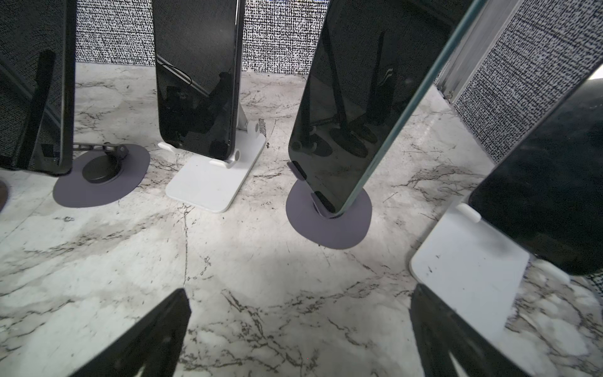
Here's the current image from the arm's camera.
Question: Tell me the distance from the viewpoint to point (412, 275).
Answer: 17cm

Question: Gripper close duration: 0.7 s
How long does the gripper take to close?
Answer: 0.7 s

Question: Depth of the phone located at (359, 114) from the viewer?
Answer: 11cm

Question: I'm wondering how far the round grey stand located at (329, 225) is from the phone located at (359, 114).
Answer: 11cm

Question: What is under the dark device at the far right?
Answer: A white stand

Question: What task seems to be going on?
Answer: Placing phones on stands

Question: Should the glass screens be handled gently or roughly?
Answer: Gently

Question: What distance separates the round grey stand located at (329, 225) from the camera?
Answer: 20cm

